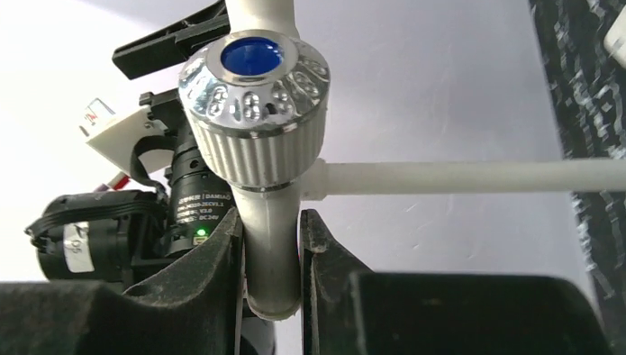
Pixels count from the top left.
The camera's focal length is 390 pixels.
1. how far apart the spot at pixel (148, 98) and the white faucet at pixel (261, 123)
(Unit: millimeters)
198 millimeters
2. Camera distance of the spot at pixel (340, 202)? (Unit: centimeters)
60.6 centimeters
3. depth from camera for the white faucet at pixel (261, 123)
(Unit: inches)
3.7 inches
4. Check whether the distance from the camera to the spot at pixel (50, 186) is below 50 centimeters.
no
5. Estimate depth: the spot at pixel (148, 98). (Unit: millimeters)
259 millimeters
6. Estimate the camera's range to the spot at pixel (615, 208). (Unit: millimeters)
471 millimeters
